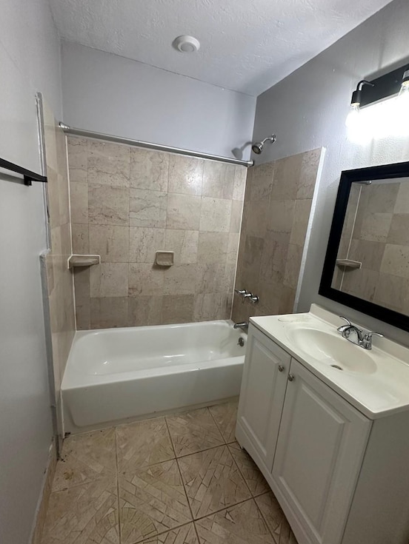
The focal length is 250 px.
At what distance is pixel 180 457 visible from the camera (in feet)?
4.85

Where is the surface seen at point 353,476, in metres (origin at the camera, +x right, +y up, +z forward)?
(0.49, -0.67, 0.81)

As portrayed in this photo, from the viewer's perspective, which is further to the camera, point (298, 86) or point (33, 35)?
point (298, 86)

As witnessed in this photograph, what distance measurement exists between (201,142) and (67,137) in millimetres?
1013

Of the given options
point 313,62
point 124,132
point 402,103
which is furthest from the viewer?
point 124,132

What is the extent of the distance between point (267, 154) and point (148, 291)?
60.9 inches

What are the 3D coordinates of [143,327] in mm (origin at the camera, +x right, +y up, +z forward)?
(-566, -516, 2311)

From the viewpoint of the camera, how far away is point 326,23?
1291mm

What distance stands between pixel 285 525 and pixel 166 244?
1917 mm

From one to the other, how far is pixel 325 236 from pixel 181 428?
1.57m

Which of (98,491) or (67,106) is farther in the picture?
(67,106)

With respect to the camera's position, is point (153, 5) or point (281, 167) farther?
point (281, 167)

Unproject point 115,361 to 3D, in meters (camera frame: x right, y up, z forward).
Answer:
(-0.79, -0.80, 2.22)

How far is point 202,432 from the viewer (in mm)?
1665

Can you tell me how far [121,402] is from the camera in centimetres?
162

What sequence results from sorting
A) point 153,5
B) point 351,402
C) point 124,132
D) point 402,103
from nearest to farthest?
point 351,402 → point 402,103 → point 153,5 → point 124,132

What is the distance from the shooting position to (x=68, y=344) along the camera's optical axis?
1.82m

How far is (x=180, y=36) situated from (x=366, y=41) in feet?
3.35

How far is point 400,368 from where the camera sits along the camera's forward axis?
40.9 inches

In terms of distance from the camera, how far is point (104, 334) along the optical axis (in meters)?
2.17

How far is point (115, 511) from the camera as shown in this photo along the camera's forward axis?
1197 millimetres

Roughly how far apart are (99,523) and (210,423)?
2.62 ft

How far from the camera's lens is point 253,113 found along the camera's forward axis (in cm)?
218
